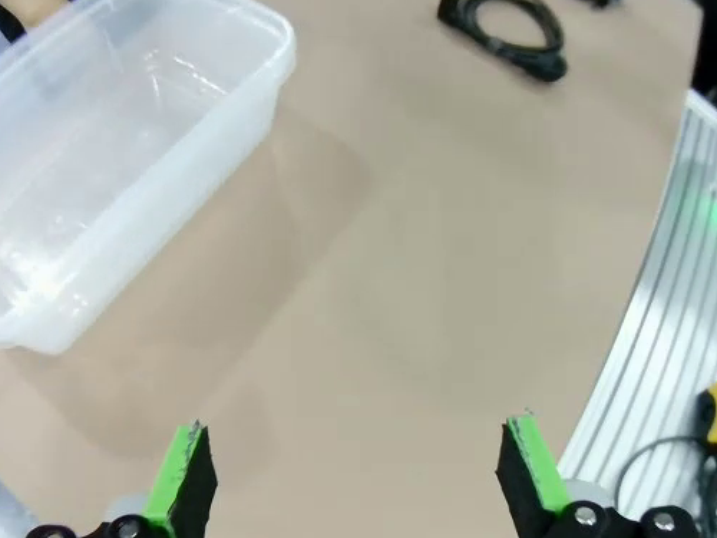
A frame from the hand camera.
Need depth of the spot at pixel (95, 270) from the camera. No need to be exact.
31 centimeters
Tell me the distance from the viewpoint to the spot at pixel (650, 35). No need to be exact.
67 centimeters
Which is more close to camera, the spot at pixel (422, 2) or the spot at pixel (287, 36)?
the spot at pixel (287, 36)
More than 90 centimeters between the camera and the spot at pixel (36, 141)? Return a boolean.
false
What is the distance between the spot at pixel (287, 36) and the spot at pixel (578, 5), measured point to point? No need to be exact.
53 centimeters
How far from the camera would you say the spot at pixel (101, 290) is? No need to be exact.
35 centimeters
Please give distance of the spot at pixel (95, 270) from the spot at pixel (36, 141). No need to be exact.
21 centimeters
